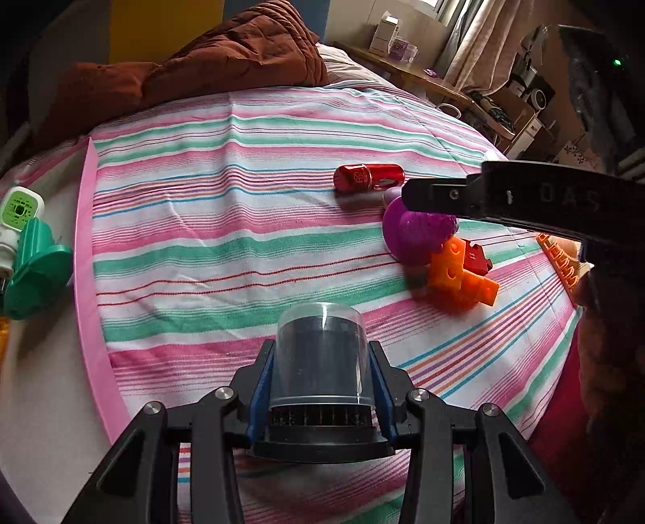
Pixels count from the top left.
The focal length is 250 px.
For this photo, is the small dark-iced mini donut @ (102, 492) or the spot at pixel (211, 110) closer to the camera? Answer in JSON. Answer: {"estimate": null}
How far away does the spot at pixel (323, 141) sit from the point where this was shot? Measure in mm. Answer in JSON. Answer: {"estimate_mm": 238}
